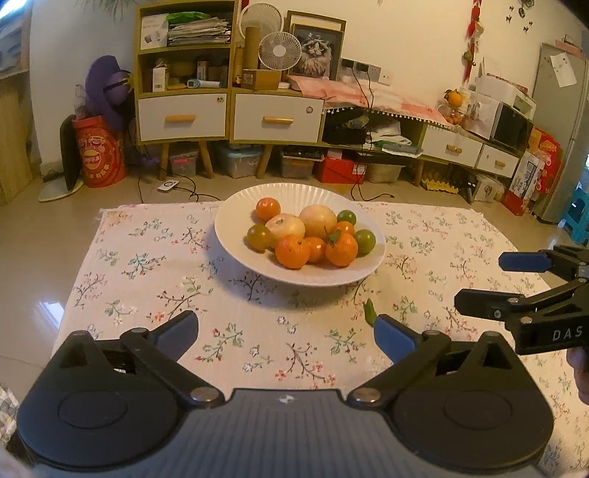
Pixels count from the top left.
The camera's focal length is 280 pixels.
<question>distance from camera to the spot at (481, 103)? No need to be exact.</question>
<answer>about 1151 mm</answer>
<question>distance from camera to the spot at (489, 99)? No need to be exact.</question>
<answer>about 1083 mm</answer>
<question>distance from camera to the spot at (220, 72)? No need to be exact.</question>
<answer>about 927 mm</answer>
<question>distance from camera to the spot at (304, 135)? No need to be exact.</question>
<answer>about 1084 mm</answer>
